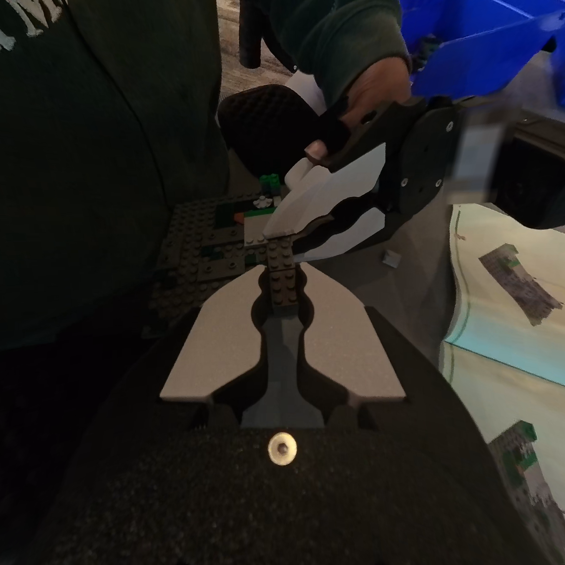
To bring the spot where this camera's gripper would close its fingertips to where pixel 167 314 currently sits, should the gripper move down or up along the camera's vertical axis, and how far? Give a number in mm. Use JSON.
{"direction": "down", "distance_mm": 28}

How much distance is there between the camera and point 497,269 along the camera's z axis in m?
0.252

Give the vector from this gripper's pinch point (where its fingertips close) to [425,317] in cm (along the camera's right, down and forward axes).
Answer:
(13.9, 4.3, 8.6)

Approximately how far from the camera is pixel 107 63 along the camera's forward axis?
0.451ft

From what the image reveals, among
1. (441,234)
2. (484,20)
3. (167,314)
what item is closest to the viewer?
(167,314)

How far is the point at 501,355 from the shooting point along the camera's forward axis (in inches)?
8.24

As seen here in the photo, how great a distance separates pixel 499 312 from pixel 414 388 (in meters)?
0.215

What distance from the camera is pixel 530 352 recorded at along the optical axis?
205mm

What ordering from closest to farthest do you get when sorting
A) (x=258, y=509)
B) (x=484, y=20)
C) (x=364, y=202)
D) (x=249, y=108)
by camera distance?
(x=258, y=509)
(x=364, y=202)
(x=249, y=108)
(x=484, y=20)

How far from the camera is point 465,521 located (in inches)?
1.59

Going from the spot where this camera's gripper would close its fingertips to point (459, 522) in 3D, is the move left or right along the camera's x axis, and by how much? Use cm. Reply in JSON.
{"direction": "right", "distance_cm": 3.0}

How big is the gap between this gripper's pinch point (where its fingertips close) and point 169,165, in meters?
0.145

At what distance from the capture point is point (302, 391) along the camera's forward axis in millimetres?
77

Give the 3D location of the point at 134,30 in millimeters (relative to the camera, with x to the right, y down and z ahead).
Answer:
(-90, -153, 144)

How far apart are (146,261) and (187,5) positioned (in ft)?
0.633

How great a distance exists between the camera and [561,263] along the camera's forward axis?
10.44 inches

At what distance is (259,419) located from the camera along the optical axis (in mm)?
187

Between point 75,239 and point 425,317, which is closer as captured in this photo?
point 75,239

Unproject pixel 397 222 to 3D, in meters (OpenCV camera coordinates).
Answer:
(0.094, -0.049, 0.195)

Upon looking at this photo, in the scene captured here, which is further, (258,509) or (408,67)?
(408,67)

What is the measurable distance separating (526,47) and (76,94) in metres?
0.555

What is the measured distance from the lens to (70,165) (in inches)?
5.65

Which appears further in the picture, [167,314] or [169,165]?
[169,165]

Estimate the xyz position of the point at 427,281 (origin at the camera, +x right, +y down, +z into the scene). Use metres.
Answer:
(0.152, -0.001, 0.248)

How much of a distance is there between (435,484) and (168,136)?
0.810 feet

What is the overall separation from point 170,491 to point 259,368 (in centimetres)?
3.3

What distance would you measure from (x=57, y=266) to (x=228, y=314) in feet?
0.487
